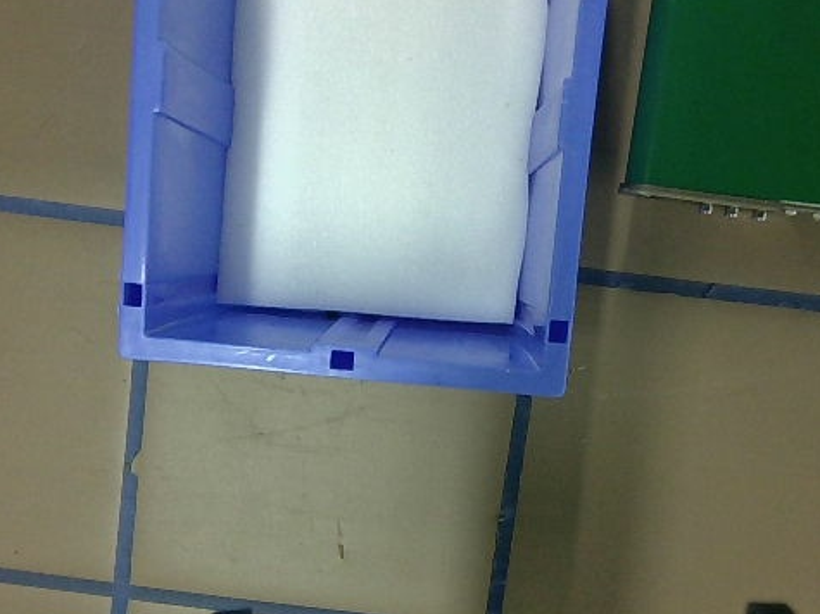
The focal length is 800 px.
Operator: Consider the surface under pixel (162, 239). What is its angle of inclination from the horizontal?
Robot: about 88°
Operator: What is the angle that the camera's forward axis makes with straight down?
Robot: about 5°
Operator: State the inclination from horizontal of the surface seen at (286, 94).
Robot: about 1°
